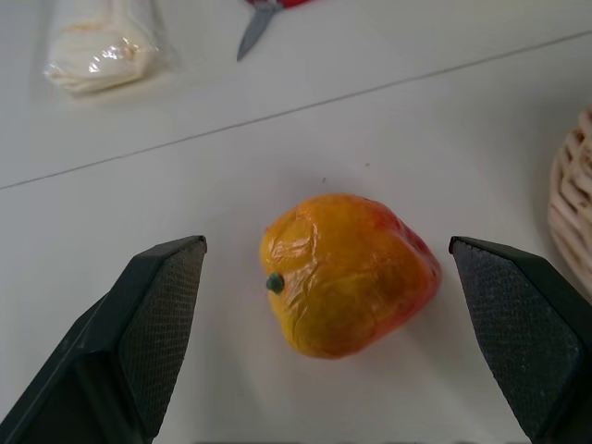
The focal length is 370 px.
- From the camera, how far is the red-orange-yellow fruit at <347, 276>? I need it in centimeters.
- Approx. 11.4 cm.
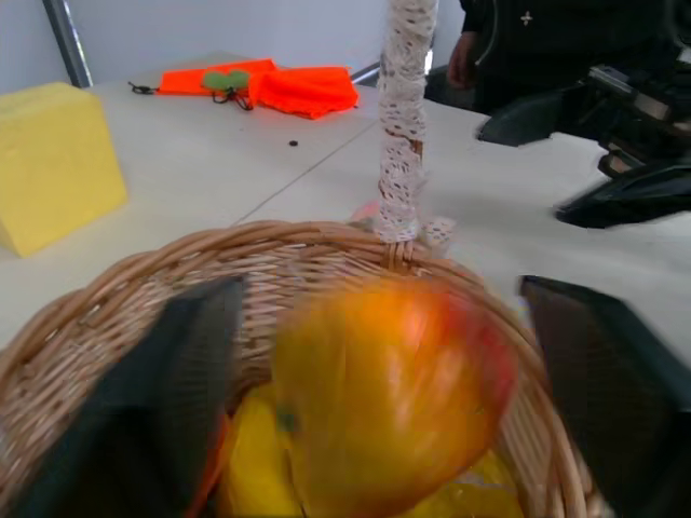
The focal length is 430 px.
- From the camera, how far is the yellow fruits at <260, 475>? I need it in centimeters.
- Approx. 16.8 cm.
